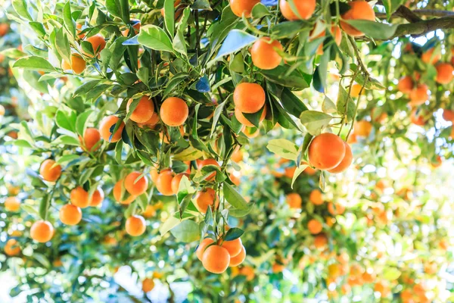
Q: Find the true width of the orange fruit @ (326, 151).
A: Approximately 2.5 inches
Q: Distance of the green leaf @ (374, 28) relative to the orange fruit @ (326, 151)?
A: Approximately 9.6 inches
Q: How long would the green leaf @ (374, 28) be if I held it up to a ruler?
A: Approximately 3.1 inches
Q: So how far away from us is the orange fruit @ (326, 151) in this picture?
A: Approximately 45.2 inches
